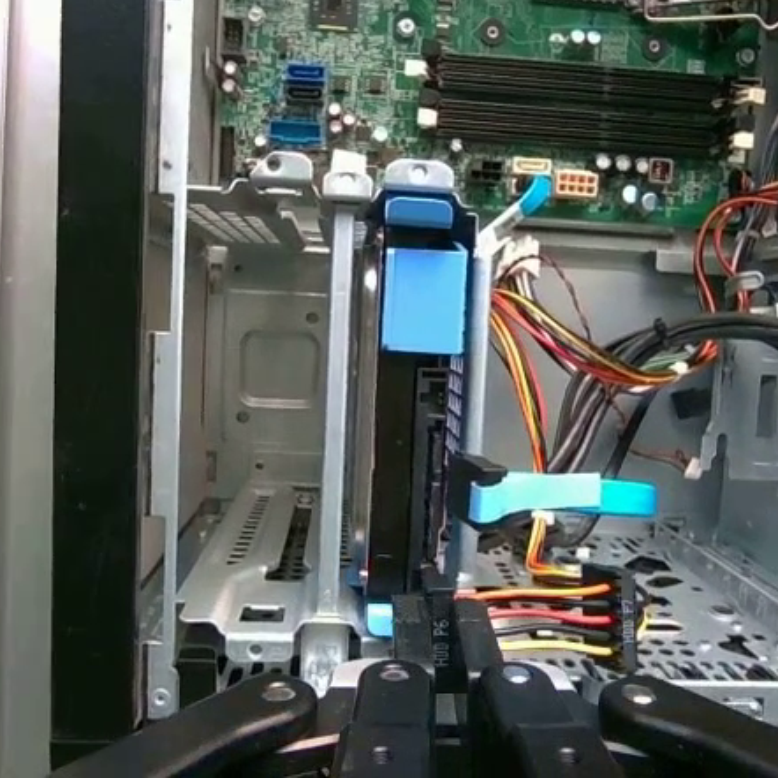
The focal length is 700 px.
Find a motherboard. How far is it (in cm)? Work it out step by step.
Pixel: (495, 55)
Opposite edges: (220, 53), (750, 85)
Apparent size = sqrt((750 - 220)**2 + (85 - 53)**2) = 531 px
Actual size ~ 23.8 cm
Distance = focal length * actual size / apparent size = 700 * 23.8 / 531 = 31.4 cm
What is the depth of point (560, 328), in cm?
27.3
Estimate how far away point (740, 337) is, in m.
0.27
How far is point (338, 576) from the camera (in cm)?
18.8
